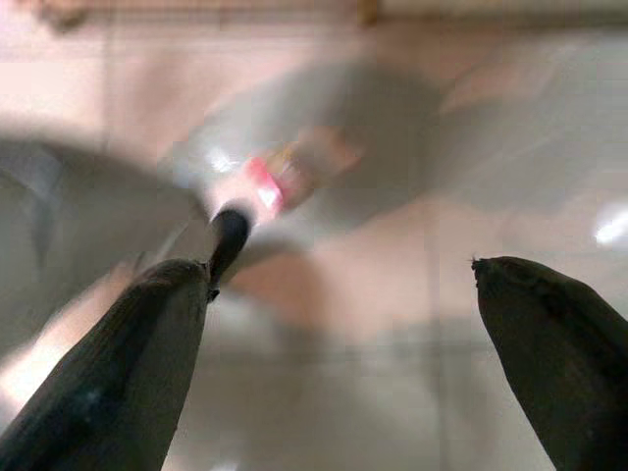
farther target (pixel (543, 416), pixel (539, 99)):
pixel (539, 99)
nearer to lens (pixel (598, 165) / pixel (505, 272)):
pixel (505, 272)
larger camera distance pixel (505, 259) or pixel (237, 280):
pixel (237, 280)
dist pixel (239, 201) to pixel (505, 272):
59 cm
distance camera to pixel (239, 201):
65 cm
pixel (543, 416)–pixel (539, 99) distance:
95 cm
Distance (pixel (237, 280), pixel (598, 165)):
79 cm
